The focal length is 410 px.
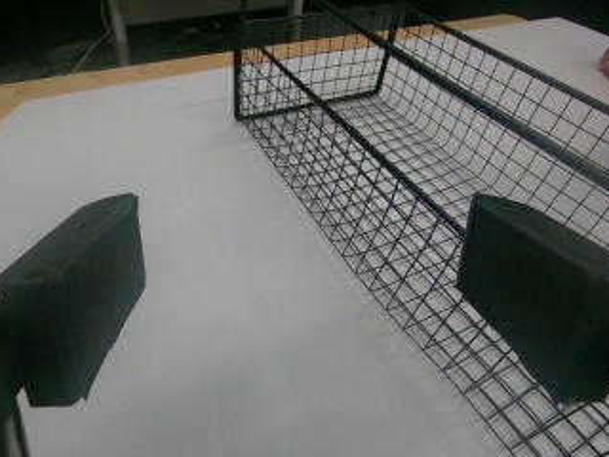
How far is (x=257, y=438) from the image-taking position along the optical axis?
0.17 metres

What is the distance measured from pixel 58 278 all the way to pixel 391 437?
16.1 centimetres

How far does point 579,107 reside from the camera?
0.43 m

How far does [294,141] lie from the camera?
1.089 feet

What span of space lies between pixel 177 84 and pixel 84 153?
0.407ft

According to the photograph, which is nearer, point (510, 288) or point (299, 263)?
point (510, 288)

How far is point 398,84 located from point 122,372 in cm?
36.3

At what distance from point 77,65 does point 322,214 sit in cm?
190.9

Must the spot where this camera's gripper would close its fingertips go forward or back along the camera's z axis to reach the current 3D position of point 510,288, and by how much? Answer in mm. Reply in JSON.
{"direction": "back", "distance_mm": 19}

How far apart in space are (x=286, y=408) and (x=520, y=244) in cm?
13.3

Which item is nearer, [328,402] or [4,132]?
[328,402]

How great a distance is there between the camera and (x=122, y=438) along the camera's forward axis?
0.16 m

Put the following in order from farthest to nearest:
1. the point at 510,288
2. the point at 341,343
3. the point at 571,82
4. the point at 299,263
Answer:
the point at 571,82 > the point at 299,263 > the point at 341,343 > the point at 510,288

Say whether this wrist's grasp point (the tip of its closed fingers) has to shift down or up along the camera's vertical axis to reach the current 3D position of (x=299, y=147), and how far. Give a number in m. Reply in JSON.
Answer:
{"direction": "up", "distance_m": 0.060}

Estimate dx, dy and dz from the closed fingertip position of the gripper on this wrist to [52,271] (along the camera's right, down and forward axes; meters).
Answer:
(-0.037, 0.011, -0.045)

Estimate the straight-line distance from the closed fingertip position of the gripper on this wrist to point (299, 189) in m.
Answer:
0.18

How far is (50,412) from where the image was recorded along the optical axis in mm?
167

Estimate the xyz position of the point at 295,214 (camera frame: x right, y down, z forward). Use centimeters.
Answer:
(-0.6, -0.9, 27.2)

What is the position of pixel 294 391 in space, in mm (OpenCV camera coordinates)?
(-5, 74, 188)

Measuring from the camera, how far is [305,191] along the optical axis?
28.9 centimetres

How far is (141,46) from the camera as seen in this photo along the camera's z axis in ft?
6.03

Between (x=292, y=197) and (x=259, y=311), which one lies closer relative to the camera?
(x=259, y=311)

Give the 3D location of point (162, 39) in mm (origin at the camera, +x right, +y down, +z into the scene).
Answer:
(-677, -904, 1920)

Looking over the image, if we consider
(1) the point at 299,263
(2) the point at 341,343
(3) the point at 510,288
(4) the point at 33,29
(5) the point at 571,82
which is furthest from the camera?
(4) the point at 33,29

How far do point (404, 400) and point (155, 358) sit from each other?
117 millimetres

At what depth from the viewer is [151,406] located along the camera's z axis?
0.572 ft

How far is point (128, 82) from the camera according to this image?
399mm
